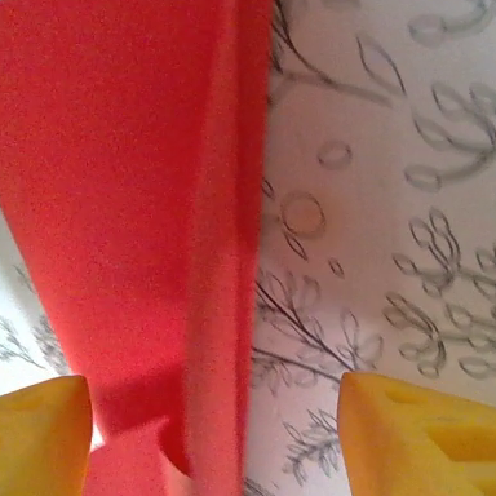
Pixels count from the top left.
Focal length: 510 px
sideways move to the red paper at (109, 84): 0.024m to the left.
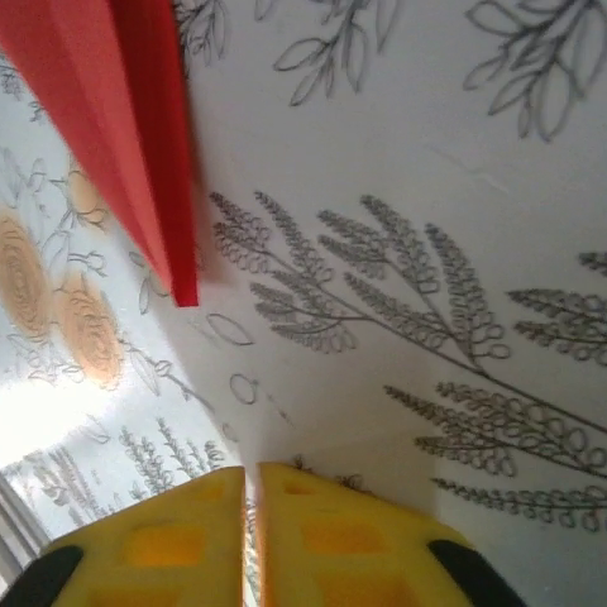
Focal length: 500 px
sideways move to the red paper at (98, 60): 0.028m to the left.
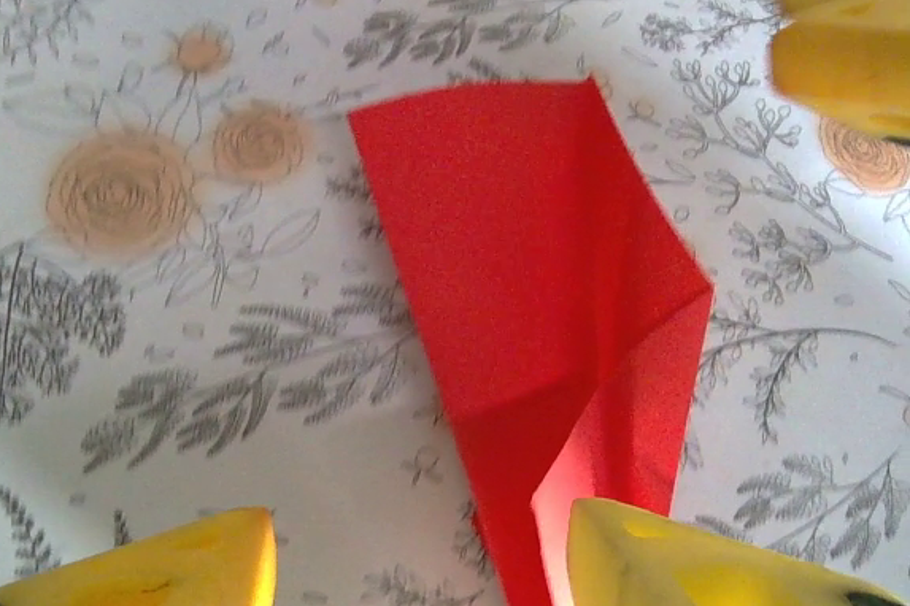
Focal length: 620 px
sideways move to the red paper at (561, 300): 0.042m to the right.
